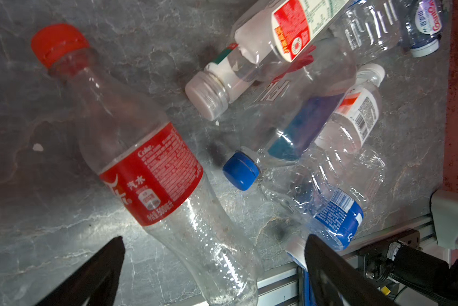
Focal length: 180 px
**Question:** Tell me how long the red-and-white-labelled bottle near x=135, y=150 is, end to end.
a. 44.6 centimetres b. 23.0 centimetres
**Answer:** b

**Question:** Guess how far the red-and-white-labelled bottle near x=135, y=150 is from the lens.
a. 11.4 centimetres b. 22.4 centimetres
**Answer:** a

